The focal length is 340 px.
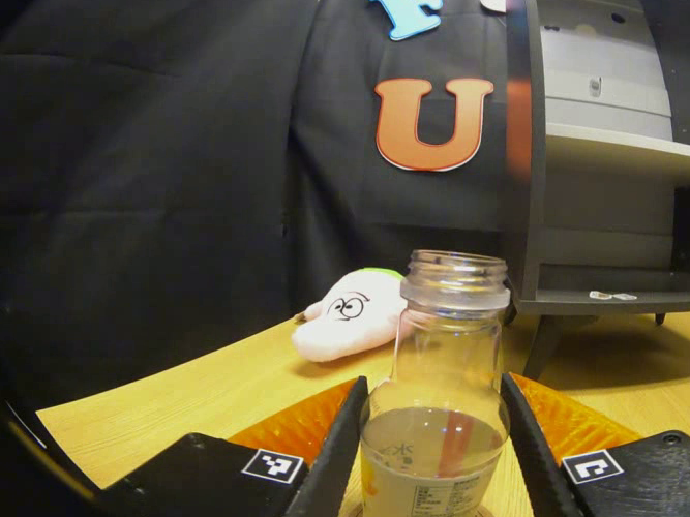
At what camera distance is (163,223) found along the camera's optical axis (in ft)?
2.12

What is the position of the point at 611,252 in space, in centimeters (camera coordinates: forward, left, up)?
(46.3, -48.3, 0.4)

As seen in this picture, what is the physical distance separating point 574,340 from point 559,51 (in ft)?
2.17

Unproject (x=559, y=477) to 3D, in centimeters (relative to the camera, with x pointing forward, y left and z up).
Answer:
(5.6, -4.9, -7.0)

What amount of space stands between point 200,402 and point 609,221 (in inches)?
27.99

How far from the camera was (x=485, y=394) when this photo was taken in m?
0.10

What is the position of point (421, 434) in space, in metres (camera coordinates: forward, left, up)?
(0.097, -0.021, -0.069)

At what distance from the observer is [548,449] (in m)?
0.07

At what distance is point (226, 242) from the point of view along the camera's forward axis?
0.78 m

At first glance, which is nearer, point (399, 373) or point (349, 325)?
point (399, 373)

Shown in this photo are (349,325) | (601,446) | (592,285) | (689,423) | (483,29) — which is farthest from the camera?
(483,29)

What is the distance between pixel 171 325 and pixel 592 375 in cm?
80.8

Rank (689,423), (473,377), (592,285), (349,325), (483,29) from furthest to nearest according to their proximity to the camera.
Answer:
1. (483,29)
2. (349,325)
3. (592,285)
4. (689,423)
5. (473,377)

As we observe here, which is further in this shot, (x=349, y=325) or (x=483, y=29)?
(x=483, y=29)

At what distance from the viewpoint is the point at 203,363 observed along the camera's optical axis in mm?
421

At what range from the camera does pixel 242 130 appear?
2.472 ft

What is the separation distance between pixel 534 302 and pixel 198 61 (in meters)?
0.85

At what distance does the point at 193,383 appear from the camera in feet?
1.21

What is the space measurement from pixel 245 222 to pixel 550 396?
80.4 centimetres

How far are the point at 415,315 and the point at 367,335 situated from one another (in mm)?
365

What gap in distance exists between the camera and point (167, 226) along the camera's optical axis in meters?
0.65

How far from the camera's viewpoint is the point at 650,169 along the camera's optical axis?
0.995ft
